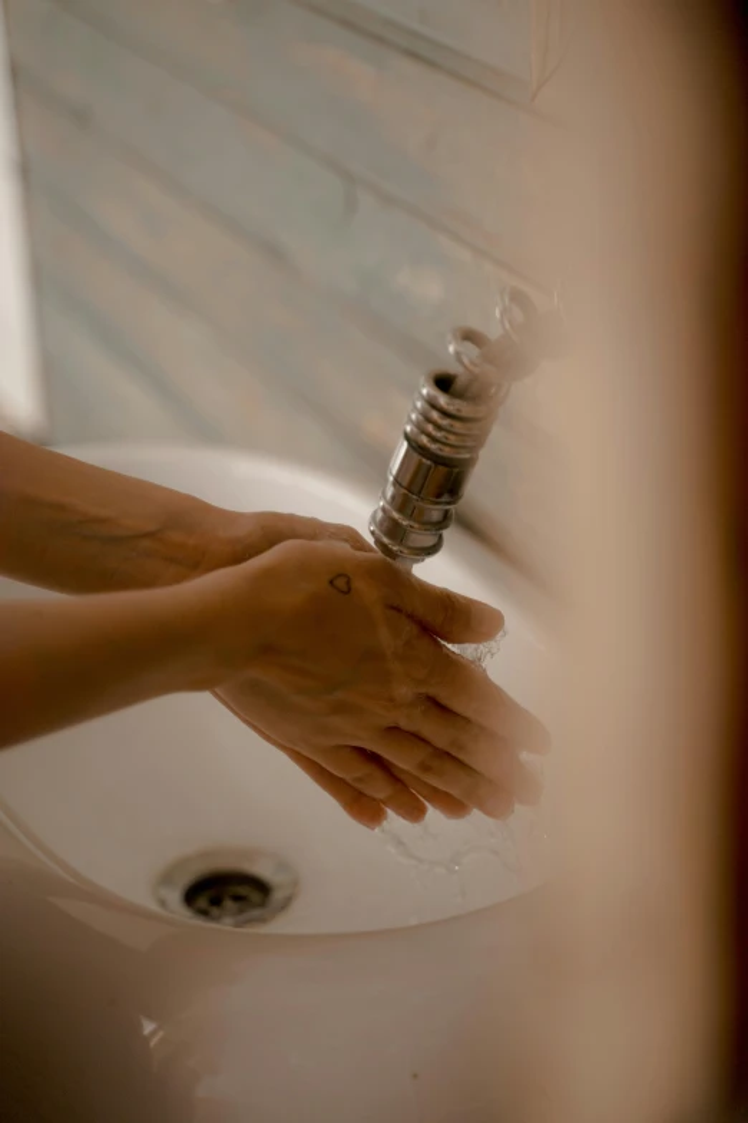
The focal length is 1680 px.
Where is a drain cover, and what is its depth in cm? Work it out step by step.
Pixel: (228, 888)
Edges: (156, 889), (297, 885)
Size in pixels = sqrt((297 - 156)^2 + (889 - 885)^2) = 141 px
Physical size ≈ 7.3 cm
Depth = focal length * physical size / size in pixels = 1680 * 7.3 / 141 = 87.0 cm
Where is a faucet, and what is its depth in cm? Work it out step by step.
Pixel: (459, 426)
Edges: (381, 552), (530, 297)
Size in pixels = sqrt((530 - 381)^2 + (552 - 297)^2) = 295 px
Physical size ≈ 13.9 cm
Depth = focal length * physical size / size in pixels = 1680 * 13.9 / 295 = 79.2 cm
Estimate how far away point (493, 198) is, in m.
0.907
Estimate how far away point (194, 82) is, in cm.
114.7
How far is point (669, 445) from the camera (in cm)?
62.8
